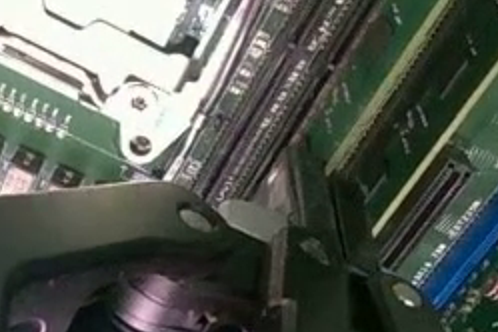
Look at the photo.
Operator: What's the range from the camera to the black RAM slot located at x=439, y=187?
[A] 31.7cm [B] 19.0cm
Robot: B
